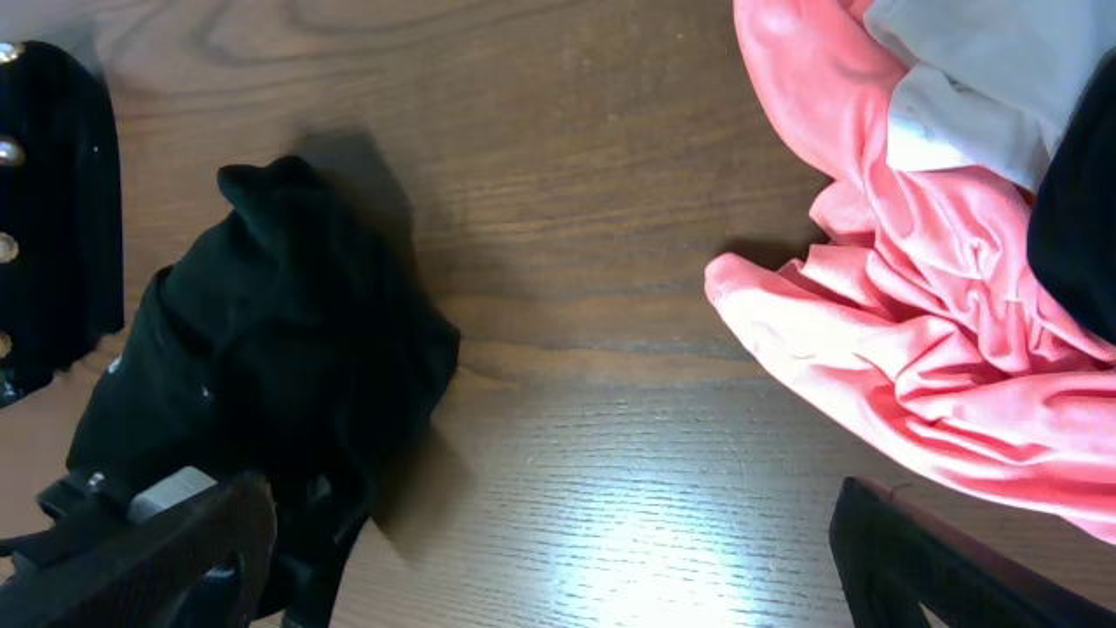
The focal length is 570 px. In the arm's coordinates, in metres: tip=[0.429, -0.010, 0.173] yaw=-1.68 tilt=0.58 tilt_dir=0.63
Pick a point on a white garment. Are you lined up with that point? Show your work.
White garment: at (1001, 58)
Spot straight below the gripper: (713, 382)
Offset right in the picture: about 0.096 m
Offset up in the picture: about 0.115 m
Picture right, in the arm's axes = (cos(yaw), sin(yaw)) = (cos(-1.68), sin(-1.68)) = (-0.109, -0.994)
Picture up, in the arm's axes = (-sin(yaw), cos(yaw)) = (0.994, -0.109)
Move = offset right * picture right + offset up * picture up = 0.096 * (-0.109, -0.994) + 0.115 * (0.994, -0.109) = (0.104, -0.108) m
New position = tip + move = (0.429, -0.010) + (0.104, -0.108) = (0.533, -0.118) m
Distance to move = sqrt(0.104^2 + (-0.108)^2) = 0.150 m
Lined up (within 0.02 m)? 0.150 >= 0.02, so no
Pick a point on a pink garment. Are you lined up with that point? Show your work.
Pink garment: at (909, 328)
Spot straight below the gripper: (713, 382)
Offset right in the picture: about 0.074 m
Offset up in the picture: about 0.027 m
Picture right, in the arm's axes = (cos(yaw), sin(yaw)) = (cos(-1.68), sin(-1.68)) = (-0.109, -0.994)
Picture up, in the arm's axes = (-sin(yaw), cos(yaw)) = (0.994, -0.109)
Move = offset right * picture right + offset up * picture up = 0.074 * (-0.109, -0.994) + 0.027 * (0.994, -0.109) = (0.019, -0.076) m
New position = tip + move = (0.429, -0.010) + (0.019, -0.076) = (0.448, -0.086) m
Distance to move = sqrt(0.019^2 + (-0.076)^2) = 0.078 m
Lined up (within 0.02 m)? 0.078 >= 0.02, so no
